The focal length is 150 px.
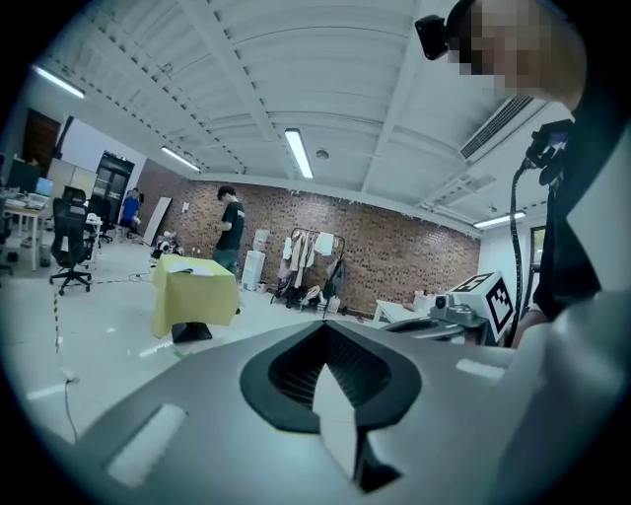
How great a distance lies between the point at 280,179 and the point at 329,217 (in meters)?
1.586

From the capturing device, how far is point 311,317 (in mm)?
2545

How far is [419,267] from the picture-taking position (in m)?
2.974

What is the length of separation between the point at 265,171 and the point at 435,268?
4787 millimetres

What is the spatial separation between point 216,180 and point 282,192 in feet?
7.377

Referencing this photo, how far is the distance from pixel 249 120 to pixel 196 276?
2456 millimetres

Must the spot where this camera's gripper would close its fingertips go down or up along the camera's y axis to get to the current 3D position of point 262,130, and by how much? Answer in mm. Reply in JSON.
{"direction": "up", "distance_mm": 1868}

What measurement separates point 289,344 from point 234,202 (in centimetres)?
216.1

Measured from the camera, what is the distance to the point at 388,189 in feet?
10.085

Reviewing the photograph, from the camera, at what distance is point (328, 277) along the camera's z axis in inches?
113.67

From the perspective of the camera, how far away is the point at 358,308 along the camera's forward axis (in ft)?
9.998

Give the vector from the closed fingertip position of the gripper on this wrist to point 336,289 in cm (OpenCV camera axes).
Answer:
(32.1, 72.5, 273.7)

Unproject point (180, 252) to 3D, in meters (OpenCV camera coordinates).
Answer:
(-3.728, 0.087, 3.147)

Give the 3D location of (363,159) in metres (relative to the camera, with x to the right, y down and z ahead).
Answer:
(0.769, -1.607, 2.354)

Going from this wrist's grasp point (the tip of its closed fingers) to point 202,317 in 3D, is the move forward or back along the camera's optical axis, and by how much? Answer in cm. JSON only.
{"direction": "forward", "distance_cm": 94.7}

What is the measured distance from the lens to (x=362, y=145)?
201.1 centimetres

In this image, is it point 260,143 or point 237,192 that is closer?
point 260,143

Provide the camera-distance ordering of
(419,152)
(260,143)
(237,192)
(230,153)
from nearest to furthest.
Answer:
(419,152) → (260,143) → (230,153) → (237,192)

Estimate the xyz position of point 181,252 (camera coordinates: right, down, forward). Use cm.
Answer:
(-373.4, 6.1, 318.7)

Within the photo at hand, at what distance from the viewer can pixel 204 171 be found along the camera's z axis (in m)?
3.716

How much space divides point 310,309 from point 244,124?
11.887 ft

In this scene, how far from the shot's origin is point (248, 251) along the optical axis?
304.8 cm

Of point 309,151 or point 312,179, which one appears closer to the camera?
point 309,151

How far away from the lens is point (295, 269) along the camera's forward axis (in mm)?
2557

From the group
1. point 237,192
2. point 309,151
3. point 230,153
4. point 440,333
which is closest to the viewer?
point 440,333

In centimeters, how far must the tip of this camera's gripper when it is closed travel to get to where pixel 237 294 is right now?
155.6
